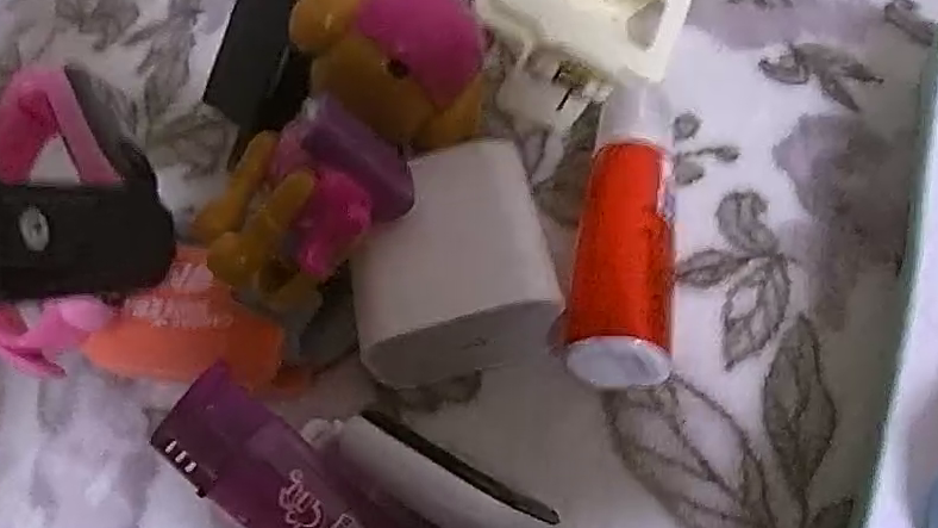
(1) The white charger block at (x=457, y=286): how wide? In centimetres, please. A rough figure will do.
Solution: 4 centimetres.
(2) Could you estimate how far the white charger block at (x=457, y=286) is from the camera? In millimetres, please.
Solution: 140 millimetres.
